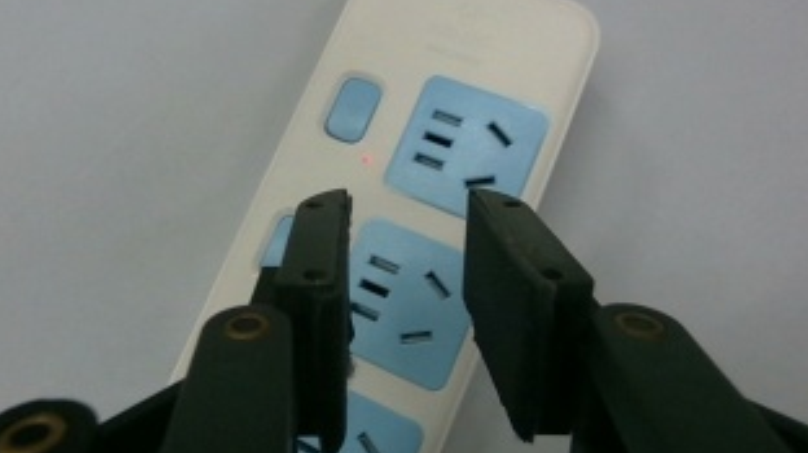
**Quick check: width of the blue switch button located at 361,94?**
around 1.2 cm

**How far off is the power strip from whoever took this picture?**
around 15.1 cm

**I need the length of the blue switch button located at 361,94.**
around 1.8 cm

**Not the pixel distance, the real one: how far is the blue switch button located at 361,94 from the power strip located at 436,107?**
around 2.1 cm

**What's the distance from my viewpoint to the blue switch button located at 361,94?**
around 15.6 cm

